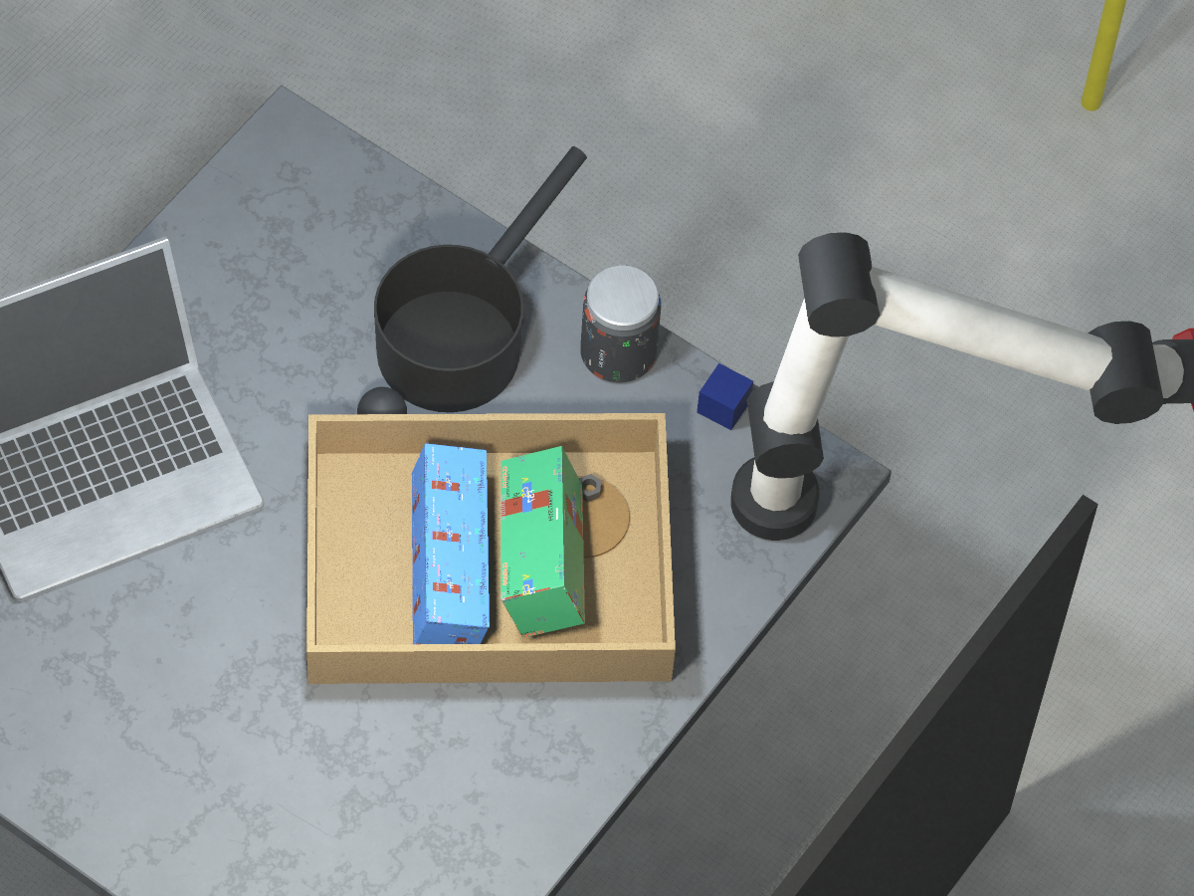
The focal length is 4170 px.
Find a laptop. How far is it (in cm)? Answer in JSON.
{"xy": [106, 424], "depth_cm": 472.3}
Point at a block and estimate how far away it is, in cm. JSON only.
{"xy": [724, 396], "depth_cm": 473.6}
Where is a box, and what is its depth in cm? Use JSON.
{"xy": [450, 546], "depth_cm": 458.7}
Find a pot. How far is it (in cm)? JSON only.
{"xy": [458, 314], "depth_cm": 482.8}
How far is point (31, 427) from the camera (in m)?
4.717
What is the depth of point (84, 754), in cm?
452.6
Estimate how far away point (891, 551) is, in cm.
539.4
